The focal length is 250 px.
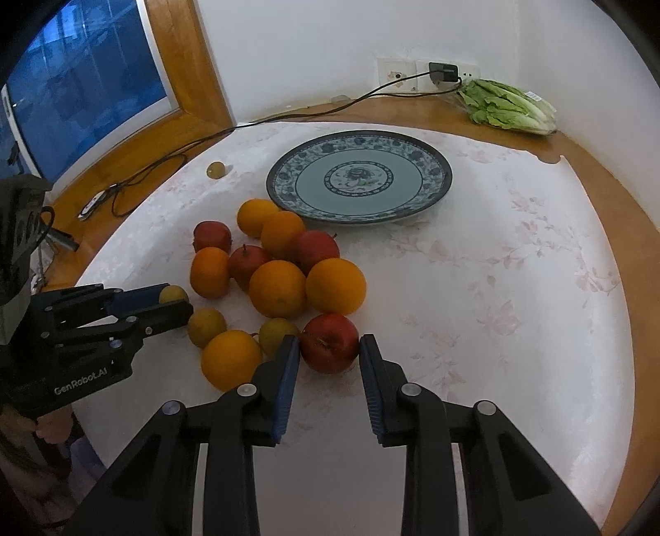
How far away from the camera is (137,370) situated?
145mm

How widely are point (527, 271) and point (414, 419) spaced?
151 millimetres

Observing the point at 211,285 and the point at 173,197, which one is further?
the point at 173,197

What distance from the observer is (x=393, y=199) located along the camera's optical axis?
0.204 m

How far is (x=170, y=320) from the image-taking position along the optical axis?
0.140 m

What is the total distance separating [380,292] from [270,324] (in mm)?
71

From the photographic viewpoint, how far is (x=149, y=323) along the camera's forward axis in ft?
0.407

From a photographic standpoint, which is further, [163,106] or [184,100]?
[163,106]

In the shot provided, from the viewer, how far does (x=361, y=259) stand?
0.583ft

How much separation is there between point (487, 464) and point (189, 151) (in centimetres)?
59.4

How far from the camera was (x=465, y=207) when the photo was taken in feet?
0.639

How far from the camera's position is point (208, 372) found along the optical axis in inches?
4.59

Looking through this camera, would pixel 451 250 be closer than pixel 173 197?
Yes

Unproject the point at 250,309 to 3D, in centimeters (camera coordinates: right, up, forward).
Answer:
(-5.3, -2.1, 16.5)

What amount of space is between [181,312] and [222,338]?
48mm

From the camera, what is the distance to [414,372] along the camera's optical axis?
0.126m

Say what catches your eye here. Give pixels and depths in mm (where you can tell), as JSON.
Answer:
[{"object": "red apple", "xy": [329, 342], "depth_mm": 115}, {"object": "black cable", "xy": [289, 114]}]

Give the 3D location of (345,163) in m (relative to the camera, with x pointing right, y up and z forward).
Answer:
(0.016, 0.122, 0.252)
